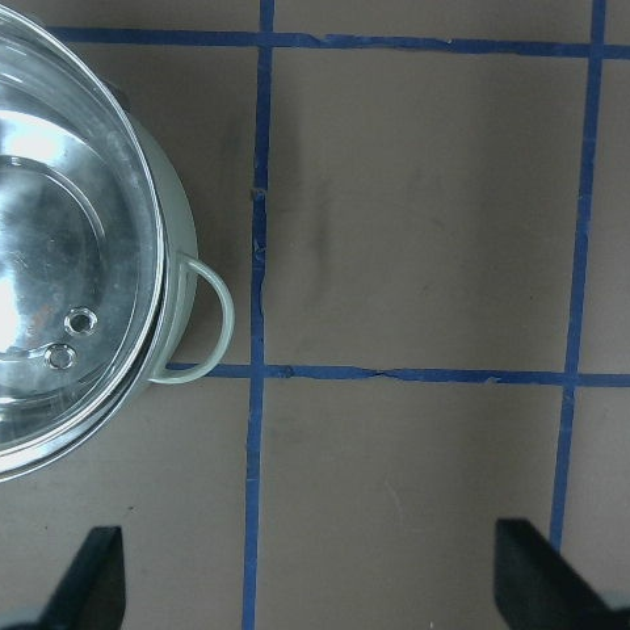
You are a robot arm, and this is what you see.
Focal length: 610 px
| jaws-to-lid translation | 187 mm to the left; 89 mm up; 256 mm forward |
